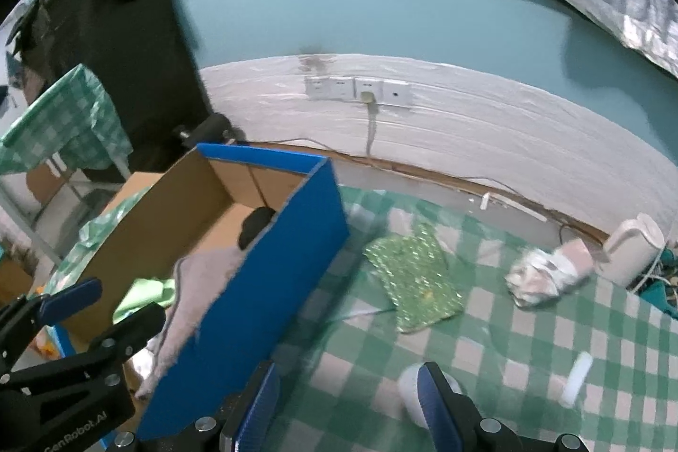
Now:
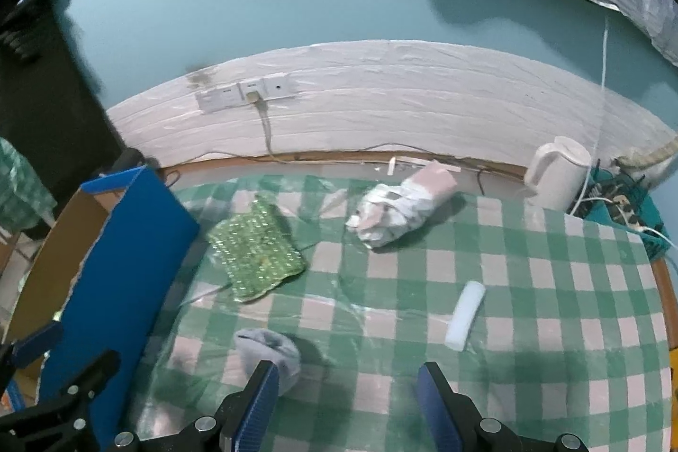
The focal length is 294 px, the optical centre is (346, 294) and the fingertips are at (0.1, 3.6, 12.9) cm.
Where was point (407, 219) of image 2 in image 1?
[558, 290]
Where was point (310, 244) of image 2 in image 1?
[466, 286]
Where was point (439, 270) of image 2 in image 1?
[562, 336]
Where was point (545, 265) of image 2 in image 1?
[631, 347]
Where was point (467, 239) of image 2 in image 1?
[585, 313]
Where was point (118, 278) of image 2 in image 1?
[274, 277]
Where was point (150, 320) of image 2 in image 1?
[285, 325]
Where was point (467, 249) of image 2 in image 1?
[583, 322]
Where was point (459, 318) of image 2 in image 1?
[572, 382]
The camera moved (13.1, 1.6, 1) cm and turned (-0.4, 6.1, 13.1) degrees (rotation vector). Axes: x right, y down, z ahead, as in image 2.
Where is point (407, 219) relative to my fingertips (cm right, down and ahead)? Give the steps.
Same point in image 1: (558, 290)
Lens distortion: too large to triangulate
Estimated depth ~ 26.3 cm
Right of the camera ~ 5.6 cm
Down from the camera ~ -7.0 cm
From the fingertips = (right, down, depth) - fingertips = (5.6, -7.0, 26.3) - (0.1, 3.6, 12.9) = (5.5, -10.6, 13.4) cm
If I closed now, would that point be between the fingertips? no
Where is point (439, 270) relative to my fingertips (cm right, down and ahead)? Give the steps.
Same point in image 1: (562, 336)
Lens distortion: too large to triangulate
Estimated depth ~ 28.3 cm
Right of the camera ~ 9.3 cm
Down from the camera ~ -2.4 cm
From the fingertips = (right, down, depth) - fingertips = (9.3, -2.4, 28.3) - (0.1, 3.6, 12.9) = (9.2, -6.0, 15.4) cm
If I closed now, would that point be between the fingertips? no
